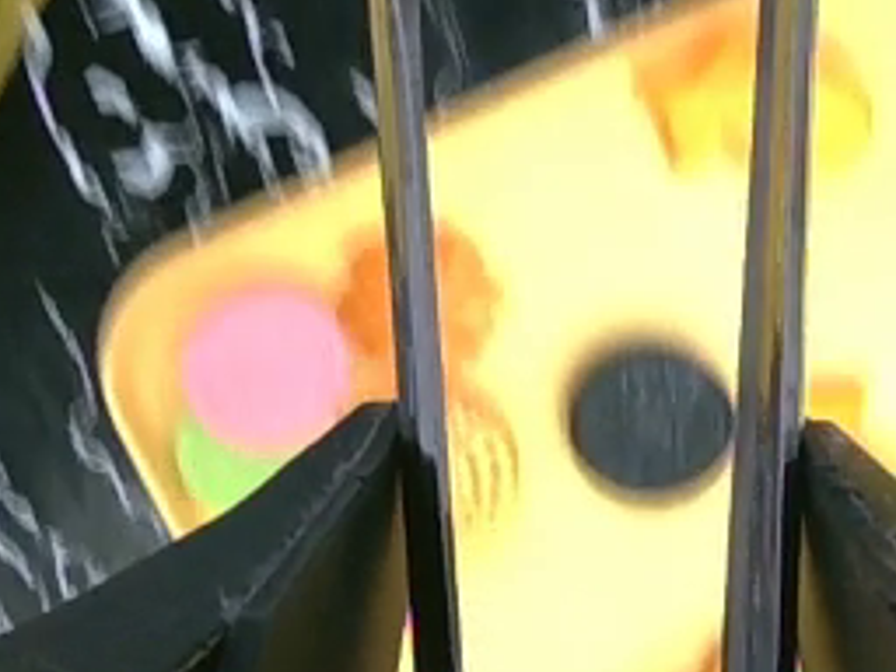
Is the pink cookie neither right of the centre nor in the exact middle of the photo?
(A) no
(B) yes
B
To lose sight of the pink cookie as quickly as possible by panning, which way should the camera go, right or left?
(A) left
(B) right
B
